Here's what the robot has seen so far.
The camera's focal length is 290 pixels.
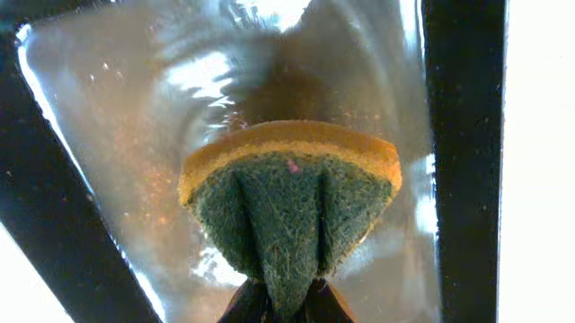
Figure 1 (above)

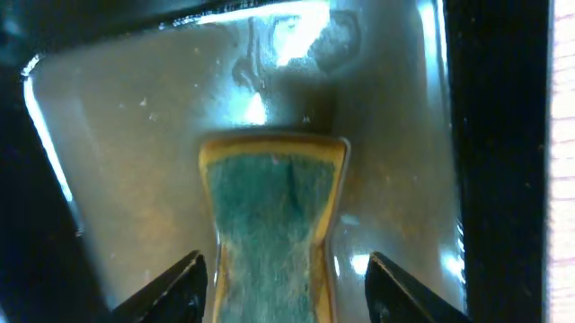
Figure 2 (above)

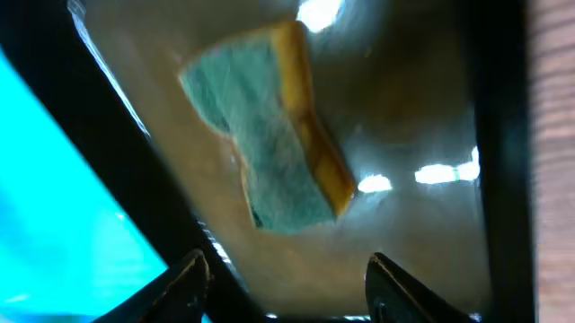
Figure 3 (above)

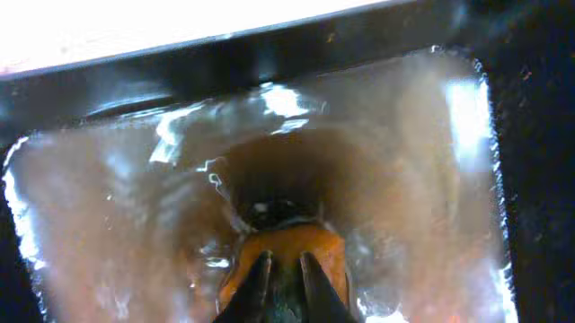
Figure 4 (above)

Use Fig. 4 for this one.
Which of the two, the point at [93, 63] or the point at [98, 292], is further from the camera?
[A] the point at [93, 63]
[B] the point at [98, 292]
[B] the point at [98, 292]

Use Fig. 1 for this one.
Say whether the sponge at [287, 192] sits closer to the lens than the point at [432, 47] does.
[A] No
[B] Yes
[B] Yes

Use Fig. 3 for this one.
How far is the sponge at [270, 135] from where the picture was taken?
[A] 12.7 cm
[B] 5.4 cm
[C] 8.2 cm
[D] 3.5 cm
[A] 12.7 cm

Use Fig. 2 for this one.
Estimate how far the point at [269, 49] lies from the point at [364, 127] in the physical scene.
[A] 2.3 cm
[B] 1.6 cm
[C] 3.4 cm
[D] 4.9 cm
[D] 4.9 cm

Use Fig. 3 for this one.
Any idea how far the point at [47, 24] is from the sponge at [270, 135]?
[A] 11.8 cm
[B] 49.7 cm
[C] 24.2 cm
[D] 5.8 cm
[A] 11.8 cm

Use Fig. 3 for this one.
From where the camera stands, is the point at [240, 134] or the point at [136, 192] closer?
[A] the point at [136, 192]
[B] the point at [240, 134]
[B] the point at [240, 134]

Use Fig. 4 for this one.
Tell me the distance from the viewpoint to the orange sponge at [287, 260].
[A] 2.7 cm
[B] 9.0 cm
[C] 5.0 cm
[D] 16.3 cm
[B] 9.0 cm

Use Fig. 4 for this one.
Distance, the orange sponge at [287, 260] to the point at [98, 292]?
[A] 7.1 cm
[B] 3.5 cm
[A] 7.1 cm

